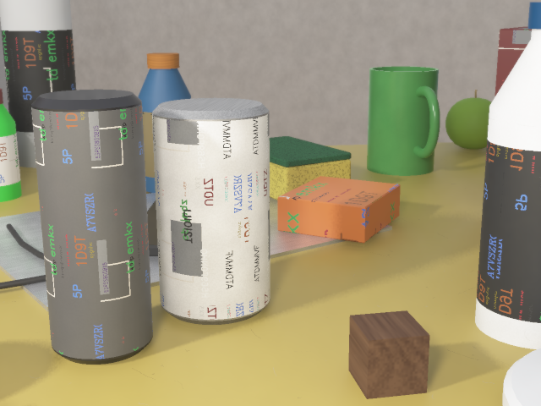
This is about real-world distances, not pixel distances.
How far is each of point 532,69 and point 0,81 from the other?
2.169 meters

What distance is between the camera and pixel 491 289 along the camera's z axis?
409 mm

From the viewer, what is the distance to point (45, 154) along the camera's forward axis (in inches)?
14.15

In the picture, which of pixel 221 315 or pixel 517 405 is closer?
pixel 517 405

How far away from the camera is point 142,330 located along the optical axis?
0.391 meters

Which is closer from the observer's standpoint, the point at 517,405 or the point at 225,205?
the point at 517,405

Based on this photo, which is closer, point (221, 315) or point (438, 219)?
point (221, 315)

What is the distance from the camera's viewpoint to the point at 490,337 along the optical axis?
414mm

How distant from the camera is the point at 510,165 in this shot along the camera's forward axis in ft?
1.268

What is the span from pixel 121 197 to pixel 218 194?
0.061 m

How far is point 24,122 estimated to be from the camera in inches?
33.10

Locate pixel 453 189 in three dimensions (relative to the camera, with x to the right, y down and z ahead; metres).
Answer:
(0.180, -0.014, 0.746)

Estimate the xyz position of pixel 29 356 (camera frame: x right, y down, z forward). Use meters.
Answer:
(-0.125, 0.080, 0.394)

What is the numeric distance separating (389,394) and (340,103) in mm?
3223

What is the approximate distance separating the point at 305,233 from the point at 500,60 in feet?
0.742

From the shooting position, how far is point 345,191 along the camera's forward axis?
60.8cm

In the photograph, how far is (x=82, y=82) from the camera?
449.0cm
